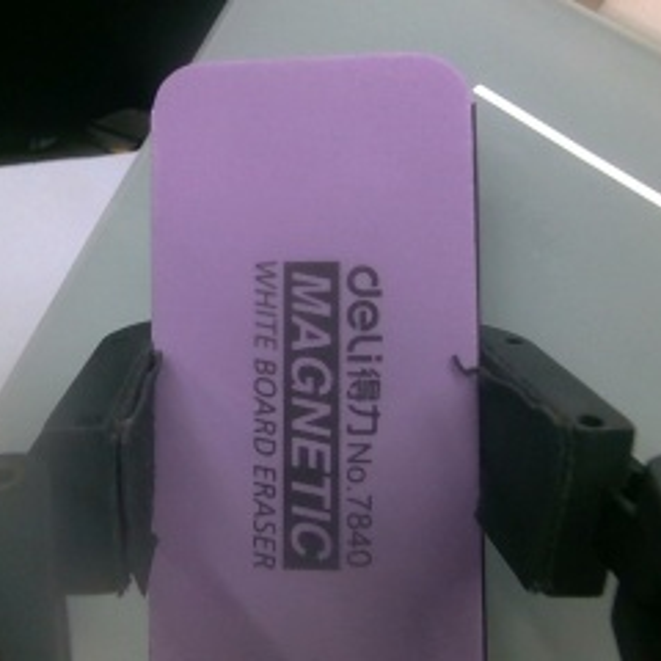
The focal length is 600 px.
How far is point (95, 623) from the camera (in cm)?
16.7
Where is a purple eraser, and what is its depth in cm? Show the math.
Pixel: (315, 568)
Edge pixels: (163, 358), (475, 358)
Size in pixels = 475 - 163 = 312 px
Actual size ~ 4.6 cm
Distance = focal length * actual size / size in pixels = 600 * 4.6 / 312 = 8.8 cm
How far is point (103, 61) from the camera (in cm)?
114.0
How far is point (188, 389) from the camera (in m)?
0.092
